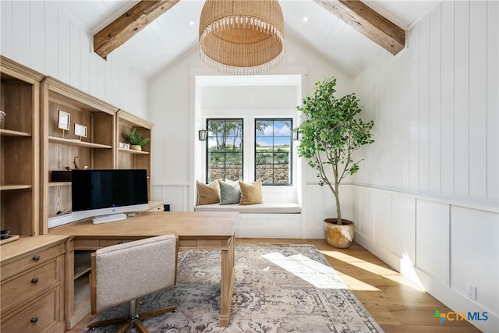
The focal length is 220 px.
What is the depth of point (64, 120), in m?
2.051
